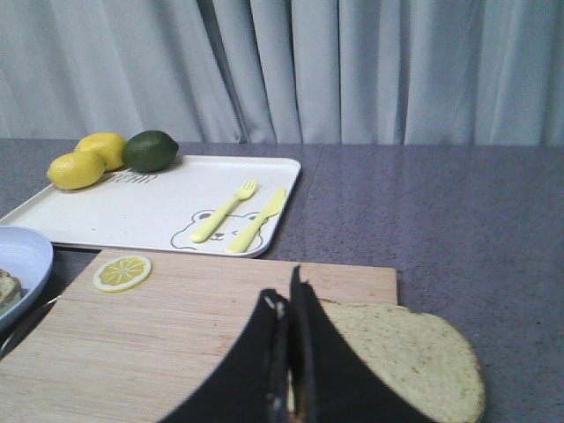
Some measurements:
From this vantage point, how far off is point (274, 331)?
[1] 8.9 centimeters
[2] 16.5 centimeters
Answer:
1
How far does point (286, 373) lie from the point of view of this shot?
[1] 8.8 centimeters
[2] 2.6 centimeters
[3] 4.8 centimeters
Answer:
1
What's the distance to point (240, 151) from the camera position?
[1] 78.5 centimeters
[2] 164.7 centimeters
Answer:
1
